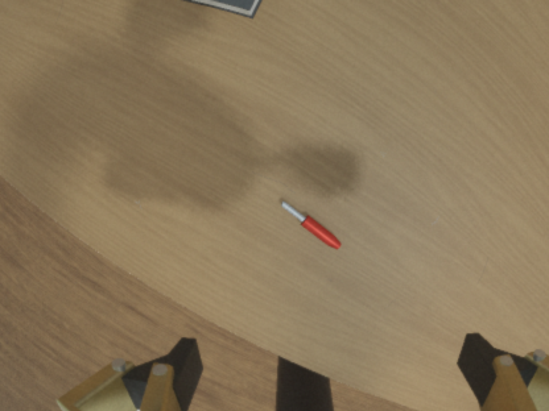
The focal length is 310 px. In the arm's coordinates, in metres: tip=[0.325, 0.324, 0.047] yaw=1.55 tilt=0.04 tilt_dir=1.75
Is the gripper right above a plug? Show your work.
Plug: at (314, 227)
Going straight down, the gripper lands at: (315, 243)
Offset right in the picture: about -0.001 m
Offset up in the picture: about 0.015 m
Picture right, in the arm's axes = (cos(yaw), sin(yaw)) = (cos(1.55), sin(1.55)) = (0.021, 1.000)
Picture up, in the arm's axes = (-sin(yaw), cos(yaw)) = (-1.000, 0.021)
Move = offset right * picture right + offset up * picture up = -0.001 * (0.021, 1.000) + 0.015 * (-1.000, 0.021) = (-0.015, -0.001) m
New position = tip + move = (0.325, 0.324) + (-0.015, -0.001) = (0.310, 0.323) m
Length of the move = sqrt((-0.015)^2 + (-0.001)^2) = 0.015 m
Lined up (within 0.02 m)? 0.015 < 0.02, so yes
